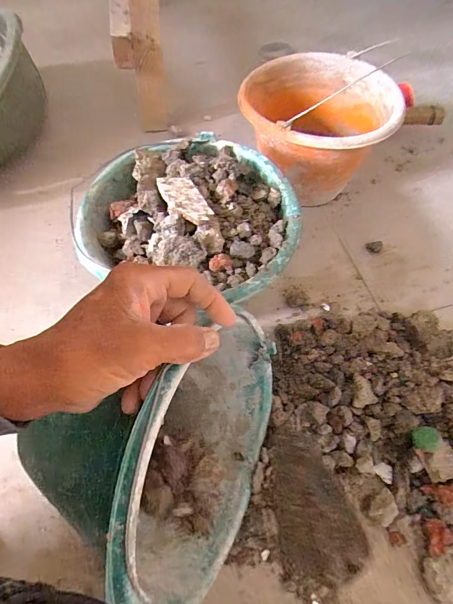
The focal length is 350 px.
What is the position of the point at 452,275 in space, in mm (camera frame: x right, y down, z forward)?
(374, -43, 577)

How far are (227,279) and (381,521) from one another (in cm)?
33.1

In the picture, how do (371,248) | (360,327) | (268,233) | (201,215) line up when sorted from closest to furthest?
(201,215) < (268,233) < (360,327) < (371,248)

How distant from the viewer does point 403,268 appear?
1.948 ft

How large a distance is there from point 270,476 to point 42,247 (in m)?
0.538

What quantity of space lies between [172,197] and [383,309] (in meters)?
0.376

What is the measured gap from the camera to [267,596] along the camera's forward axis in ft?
1.268

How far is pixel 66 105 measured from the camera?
3.194ft

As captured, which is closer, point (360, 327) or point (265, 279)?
point (265, 279)

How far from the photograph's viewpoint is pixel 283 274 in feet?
1.898

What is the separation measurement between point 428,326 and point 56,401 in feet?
1.603

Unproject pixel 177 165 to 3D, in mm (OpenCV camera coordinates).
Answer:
(-66, -182, 465)

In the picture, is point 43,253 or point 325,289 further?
point 43,253

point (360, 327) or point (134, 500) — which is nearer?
point (134, 500)

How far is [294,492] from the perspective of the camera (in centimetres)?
42.3

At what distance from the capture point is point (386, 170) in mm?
692

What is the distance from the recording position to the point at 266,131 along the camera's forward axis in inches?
21.58

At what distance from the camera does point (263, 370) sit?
0.418m

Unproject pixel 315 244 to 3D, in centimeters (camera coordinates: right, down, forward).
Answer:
(15.7, -10.1, 61.0)

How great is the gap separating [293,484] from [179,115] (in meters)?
0.867

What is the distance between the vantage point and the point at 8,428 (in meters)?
0.210

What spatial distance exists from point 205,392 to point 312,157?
37.7cm

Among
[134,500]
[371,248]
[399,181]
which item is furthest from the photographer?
[399,181]
